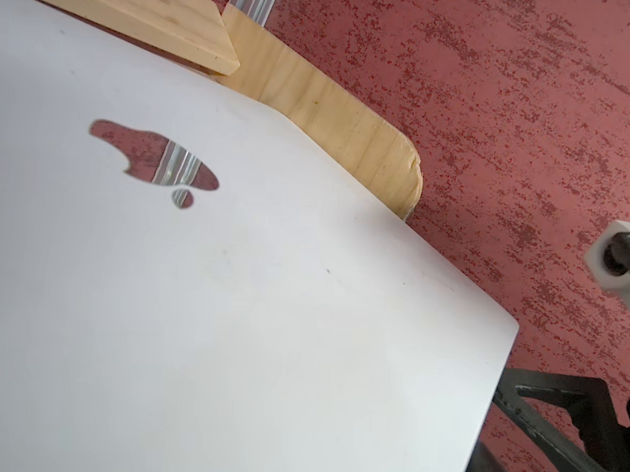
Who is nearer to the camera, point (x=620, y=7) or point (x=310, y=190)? point (x=310, y=190)
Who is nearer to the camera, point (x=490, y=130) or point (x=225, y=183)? point (x=225, y=183)
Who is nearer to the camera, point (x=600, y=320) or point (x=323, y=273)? point (x=323, y=273)
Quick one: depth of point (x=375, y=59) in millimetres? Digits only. 431
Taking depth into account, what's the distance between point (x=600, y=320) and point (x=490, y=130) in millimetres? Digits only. 226
